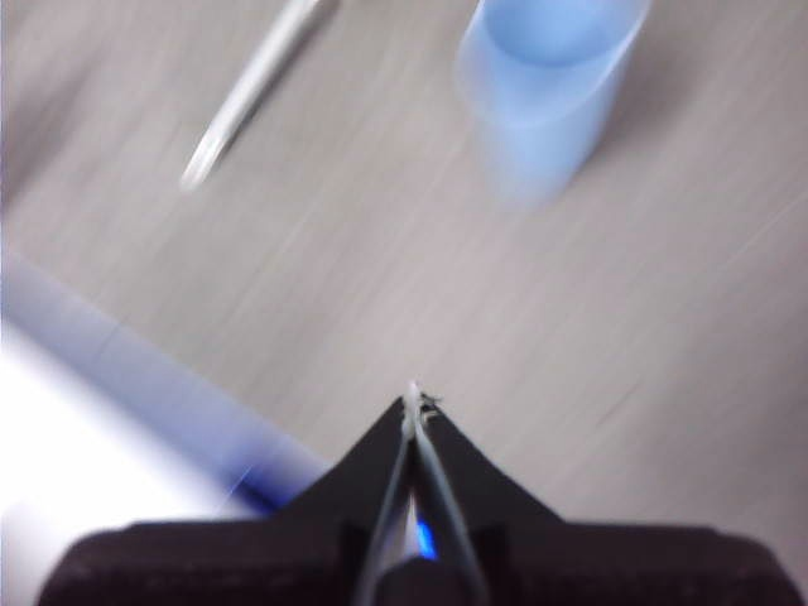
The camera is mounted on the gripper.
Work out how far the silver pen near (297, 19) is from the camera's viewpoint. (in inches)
roughly 18.9 inches

